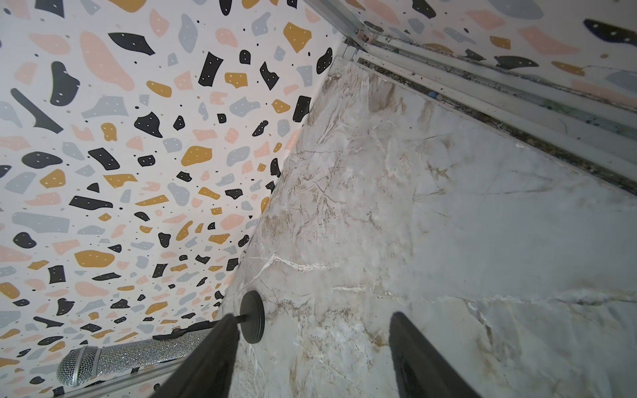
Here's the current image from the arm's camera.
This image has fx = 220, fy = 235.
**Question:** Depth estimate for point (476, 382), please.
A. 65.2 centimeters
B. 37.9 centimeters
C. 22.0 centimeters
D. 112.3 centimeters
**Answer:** C.

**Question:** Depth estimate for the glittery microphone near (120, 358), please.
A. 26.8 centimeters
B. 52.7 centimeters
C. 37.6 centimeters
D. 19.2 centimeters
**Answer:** C.

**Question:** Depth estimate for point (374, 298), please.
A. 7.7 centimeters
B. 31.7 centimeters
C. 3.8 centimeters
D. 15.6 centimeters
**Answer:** B.

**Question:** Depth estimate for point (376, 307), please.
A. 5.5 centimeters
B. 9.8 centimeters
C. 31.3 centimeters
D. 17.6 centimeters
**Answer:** C.

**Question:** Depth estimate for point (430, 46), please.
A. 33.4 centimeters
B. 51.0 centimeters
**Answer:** A.

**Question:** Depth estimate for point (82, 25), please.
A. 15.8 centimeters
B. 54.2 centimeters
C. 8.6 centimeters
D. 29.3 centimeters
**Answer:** D.

